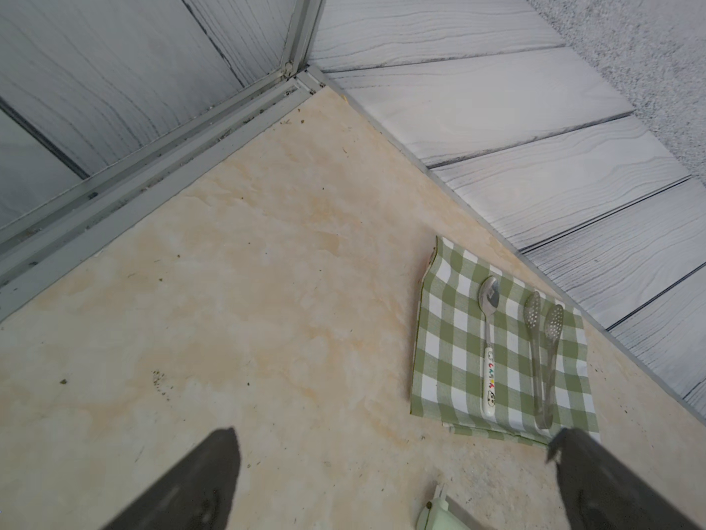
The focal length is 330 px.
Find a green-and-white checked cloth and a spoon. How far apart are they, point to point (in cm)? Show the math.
Green-and-white checked cloth: at (451, 327), depth: about 43.5 cm
Spoon: at (490, 286), depth: about 49.1 cm
Gap across the image: about 8.2 cm
Depth gap = 49.1 - 43.5 = 5.6 cm
Straight-line distance = sqrt(gap across the image^2 + depth gap^2) = sqrt(8.2^2 + 5.6^2) = 9.9 cm
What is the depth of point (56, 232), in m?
0.293
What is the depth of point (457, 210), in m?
0.564
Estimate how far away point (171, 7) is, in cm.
30.7
